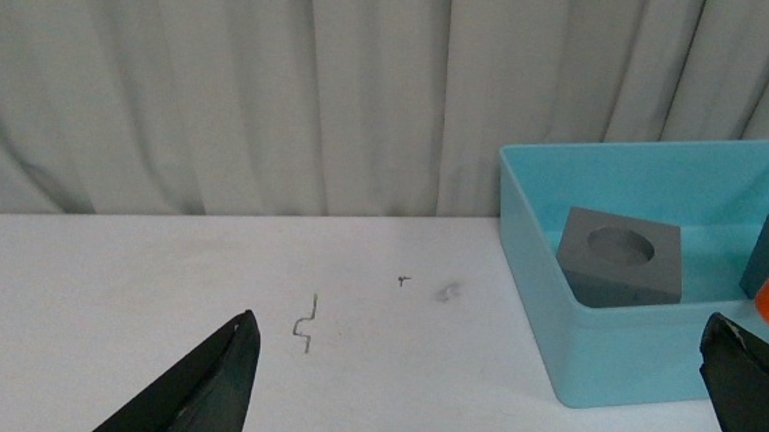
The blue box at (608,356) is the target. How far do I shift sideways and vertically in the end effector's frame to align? right by 11.6cm, then down by 19.5cm
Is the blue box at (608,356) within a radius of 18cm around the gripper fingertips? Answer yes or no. no
